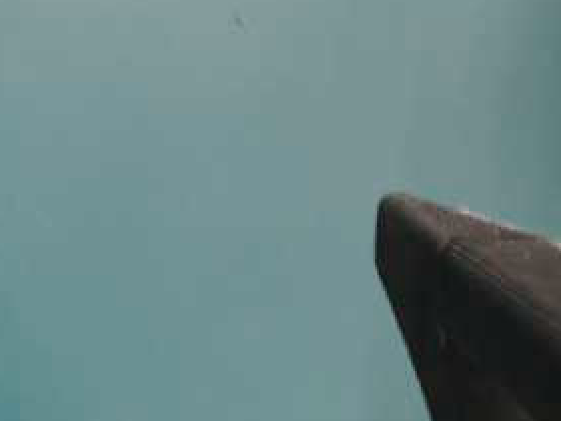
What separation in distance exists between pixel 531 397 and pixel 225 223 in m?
0.168

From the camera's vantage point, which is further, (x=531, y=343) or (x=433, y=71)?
(x=433, y=71)

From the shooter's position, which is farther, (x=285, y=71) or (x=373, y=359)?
(x=285, y=71)

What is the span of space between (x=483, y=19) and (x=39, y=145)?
11.2cm

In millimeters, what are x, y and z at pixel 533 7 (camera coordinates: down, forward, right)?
(-50, 318, 61)

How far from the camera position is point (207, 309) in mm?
277

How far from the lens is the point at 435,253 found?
0.145 metres

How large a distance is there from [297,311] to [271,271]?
11 millimetres

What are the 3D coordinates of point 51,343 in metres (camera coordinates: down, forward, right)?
(0.028, 0.269, -0.049)

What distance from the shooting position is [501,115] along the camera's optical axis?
30.6cm

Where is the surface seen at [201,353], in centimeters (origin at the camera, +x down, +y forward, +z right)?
(3.1, 27.4, -1.7)

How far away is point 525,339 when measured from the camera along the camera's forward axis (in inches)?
4.75

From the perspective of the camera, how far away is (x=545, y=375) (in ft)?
0.384

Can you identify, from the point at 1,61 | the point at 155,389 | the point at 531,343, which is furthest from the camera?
the point at 1,61

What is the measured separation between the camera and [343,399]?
0.903ft

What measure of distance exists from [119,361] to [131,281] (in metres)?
0.018

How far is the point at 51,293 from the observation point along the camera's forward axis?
27.3 cm

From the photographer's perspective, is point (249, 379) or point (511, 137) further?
point (511, 137)

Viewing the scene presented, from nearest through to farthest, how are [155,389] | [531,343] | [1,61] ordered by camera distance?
[531,343] < [155,389] < [1,61]

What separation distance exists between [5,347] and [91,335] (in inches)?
0.73

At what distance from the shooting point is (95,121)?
11.38 inches

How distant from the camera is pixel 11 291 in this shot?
0.272 meters

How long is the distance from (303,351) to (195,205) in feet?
0.132
